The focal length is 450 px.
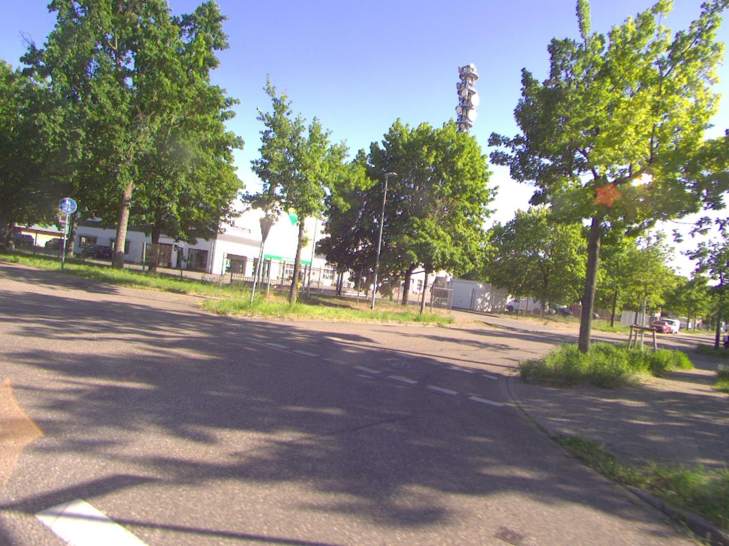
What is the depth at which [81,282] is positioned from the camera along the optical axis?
16.7 metres

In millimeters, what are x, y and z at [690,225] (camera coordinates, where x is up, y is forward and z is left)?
(970, 9460, -6983)

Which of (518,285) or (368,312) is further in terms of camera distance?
(518,285)

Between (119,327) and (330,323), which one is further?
(330,323)

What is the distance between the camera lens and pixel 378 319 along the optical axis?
18737 mm

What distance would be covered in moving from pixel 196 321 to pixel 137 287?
6.45 metres

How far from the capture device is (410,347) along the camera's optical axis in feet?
38.3

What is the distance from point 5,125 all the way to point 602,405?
3590cm

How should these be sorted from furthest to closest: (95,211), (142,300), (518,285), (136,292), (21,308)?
(518,285) > (95,211) > (136,292) > (142,300) > (21,308)

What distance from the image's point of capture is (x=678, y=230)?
9.63m

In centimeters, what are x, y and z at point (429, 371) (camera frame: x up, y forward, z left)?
(-183, 864, -127)

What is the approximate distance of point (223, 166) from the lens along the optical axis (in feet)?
76.9

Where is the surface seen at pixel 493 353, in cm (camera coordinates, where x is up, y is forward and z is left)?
(-231, 1321, -385)

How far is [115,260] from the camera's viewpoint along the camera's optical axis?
21.2m

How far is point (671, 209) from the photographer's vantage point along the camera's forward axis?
8.54 meters

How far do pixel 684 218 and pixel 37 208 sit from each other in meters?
35.8

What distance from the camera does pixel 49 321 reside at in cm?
871

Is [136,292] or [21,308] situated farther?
[136,292]

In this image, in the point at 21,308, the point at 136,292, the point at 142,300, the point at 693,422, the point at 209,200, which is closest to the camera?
the point at 693,422

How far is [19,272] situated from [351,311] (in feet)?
42.0

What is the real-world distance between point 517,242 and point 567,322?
1093cm

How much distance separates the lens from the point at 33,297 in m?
12.2

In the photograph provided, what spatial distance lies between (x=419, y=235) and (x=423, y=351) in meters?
11.0
